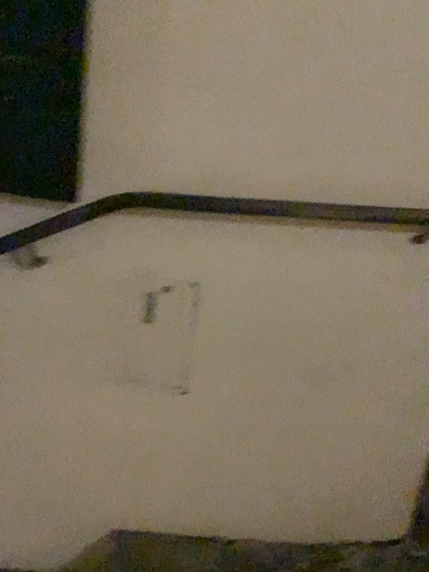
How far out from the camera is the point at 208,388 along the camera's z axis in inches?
73.7

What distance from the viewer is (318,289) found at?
177 centimetres

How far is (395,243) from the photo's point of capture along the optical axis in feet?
5.66

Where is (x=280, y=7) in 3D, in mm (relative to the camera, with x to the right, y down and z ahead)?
(125, -526, 1549)

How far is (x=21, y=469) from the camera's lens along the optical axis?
78.4 inches

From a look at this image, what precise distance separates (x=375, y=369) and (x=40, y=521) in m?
0.94

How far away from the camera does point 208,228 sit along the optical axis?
173 centimetres

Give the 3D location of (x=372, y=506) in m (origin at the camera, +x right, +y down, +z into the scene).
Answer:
(0.39, 0.54, 1.97)

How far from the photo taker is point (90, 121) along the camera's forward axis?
161 centimetres

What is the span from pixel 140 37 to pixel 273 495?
1104 mm

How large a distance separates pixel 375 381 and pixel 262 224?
1.50 ft

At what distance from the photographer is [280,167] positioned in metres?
1.68

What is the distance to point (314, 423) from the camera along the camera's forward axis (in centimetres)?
189

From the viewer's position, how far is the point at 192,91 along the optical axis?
1629 millimetres

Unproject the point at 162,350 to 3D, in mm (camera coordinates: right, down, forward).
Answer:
(-119, 148, 1843)
